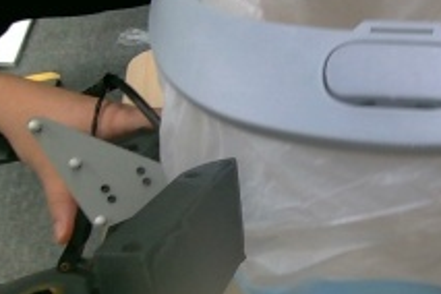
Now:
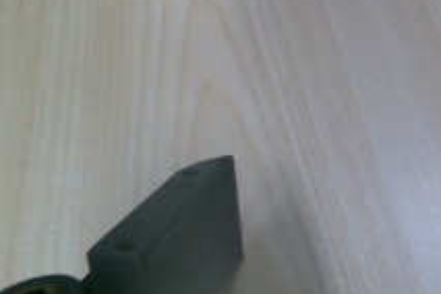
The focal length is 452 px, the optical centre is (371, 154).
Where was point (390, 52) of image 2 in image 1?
out of view
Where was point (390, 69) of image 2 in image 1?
out of view
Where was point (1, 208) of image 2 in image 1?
out of view
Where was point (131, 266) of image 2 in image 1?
on the gripper
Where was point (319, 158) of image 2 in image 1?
out of view
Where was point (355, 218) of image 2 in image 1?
out of view
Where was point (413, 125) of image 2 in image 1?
out of view
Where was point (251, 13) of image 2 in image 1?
out of view
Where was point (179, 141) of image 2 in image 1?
out of view
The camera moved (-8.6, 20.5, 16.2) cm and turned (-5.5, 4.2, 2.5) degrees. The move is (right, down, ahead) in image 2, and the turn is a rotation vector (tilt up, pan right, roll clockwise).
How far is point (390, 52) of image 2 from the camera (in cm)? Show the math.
Same point in image 1: out of view, so can't triangulate
Estimated depth ≈ 13.1 cm
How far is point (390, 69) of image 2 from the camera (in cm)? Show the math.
Same point in image 1: out of view, so can't triangulate
Estimated depth ≈ 12.8 cm
